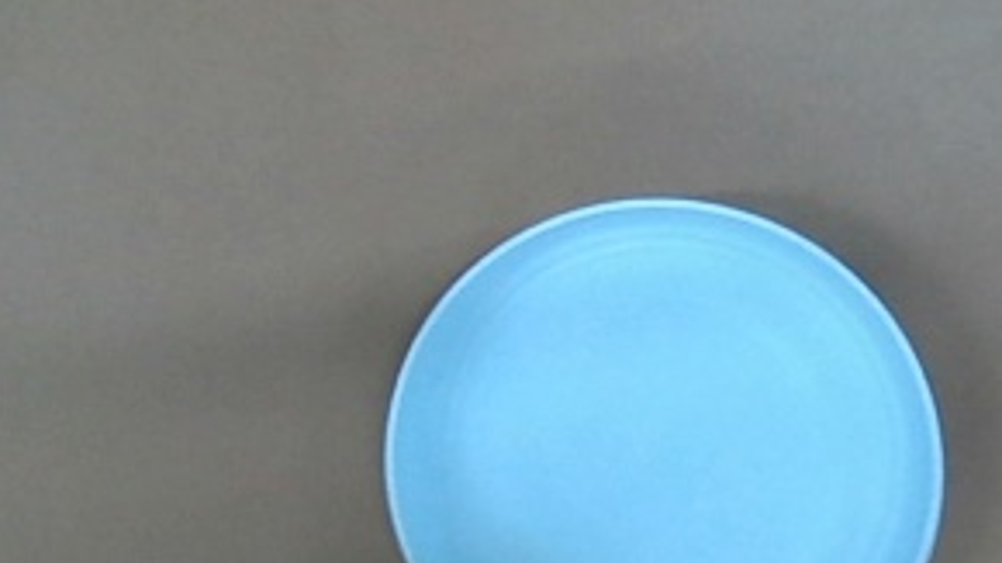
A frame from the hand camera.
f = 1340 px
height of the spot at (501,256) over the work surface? Roughly 0.9 inches
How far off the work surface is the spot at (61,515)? Roughly 0.0 inches
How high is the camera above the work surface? Roughly 19.0 inches
